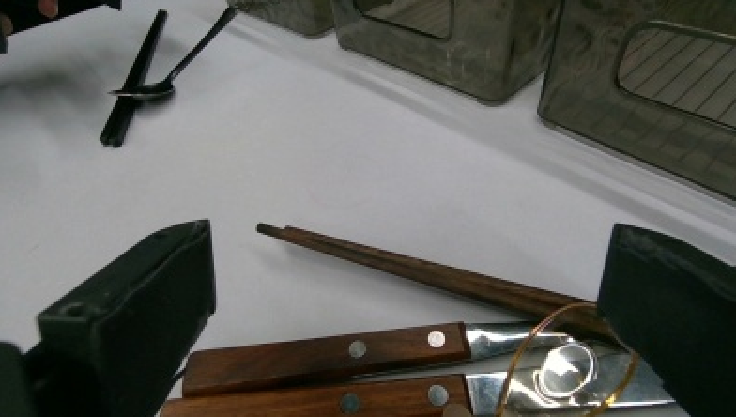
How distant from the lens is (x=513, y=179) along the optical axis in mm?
194

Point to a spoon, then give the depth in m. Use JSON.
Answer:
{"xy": [162, 91], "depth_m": 0.288}

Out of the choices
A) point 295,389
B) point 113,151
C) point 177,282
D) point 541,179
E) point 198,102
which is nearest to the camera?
point 177,282

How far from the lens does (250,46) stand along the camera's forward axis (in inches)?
13.45

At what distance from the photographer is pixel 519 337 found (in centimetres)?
13.7

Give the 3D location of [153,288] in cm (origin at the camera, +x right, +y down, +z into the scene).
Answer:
(-3.3, 1.2, 6.3)

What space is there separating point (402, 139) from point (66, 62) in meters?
0.345

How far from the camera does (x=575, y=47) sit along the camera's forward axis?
0.181m

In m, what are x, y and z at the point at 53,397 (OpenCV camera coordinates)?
(-0.040, 0.024, 0.051)

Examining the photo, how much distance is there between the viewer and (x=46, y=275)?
19.1cm

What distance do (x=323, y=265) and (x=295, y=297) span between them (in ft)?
0.059

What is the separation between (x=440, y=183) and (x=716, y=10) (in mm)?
117

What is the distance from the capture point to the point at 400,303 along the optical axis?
0.157 meters

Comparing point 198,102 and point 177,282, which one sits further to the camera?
point 198,102

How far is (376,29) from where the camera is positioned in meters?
0.270

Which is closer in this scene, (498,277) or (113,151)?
(498,277)

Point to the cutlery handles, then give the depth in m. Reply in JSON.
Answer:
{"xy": [323, 359], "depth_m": 0.137}

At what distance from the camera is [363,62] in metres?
0.291

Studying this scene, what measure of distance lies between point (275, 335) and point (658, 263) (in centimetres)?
12.5
